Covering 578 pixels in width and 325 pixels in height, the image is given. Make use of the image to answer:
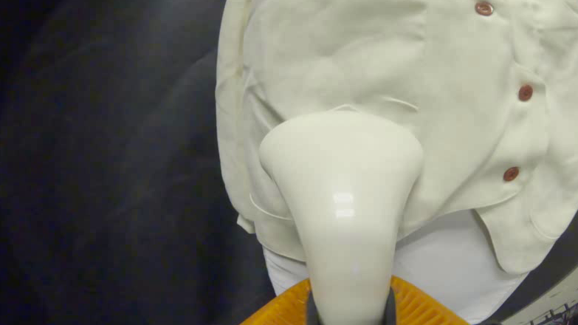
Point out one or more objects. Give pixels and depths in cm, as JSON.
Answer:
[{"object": "garment steamer", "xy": [342, 197], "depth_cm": 10.5}, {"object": "white board", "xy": [453, 271], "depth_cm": 17.4}, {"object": "shirt", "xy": [394, 49], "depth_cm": 12.6}]

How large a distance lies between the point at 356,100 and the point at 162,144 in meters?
0.303

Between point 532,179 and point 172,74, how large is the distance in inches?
18.15

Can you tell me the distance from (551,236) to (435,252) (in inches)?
5.17

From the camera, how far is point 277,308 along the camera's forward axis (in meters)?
0.100

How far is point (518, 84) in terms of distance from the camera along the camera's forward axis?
0.101m

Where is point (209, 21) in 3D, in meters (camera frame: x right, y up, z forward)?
(-0.149, 0.252, 0.296)

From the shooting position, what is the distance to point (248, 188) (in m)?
0.212

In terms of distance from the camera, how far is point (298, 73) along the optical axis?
0.149 metres

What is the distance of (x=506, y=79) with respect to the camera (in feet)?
0.340

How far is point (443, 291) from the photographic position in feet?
0.609

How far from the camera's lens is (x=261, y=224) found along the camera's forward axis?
0.690 feet

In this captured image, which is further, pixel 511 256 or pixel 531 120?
pixel 511 256

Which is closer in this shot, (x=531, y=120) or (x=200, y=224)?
(x=531, y=120)

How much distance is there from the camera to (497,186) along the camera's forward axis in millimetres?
130

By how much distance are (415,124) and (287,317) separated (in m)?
0.151

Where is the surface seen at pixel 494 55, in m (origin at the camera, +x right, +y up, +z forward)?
(0.131, 0.091, 0.101)

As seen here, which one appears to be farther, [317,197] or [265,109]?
[265,109]
